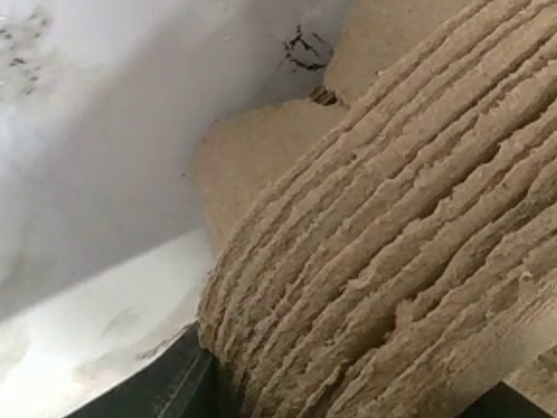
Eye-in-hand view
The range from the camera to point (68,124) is 5.5 inches.
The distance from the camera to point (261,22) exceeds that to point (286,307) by 1.8 inches.
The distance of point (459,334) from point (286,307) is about 1.1 inches.
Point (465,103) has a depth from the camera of 4.1 inches.
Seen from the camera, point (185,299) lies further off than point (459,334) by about 3.5 inches.
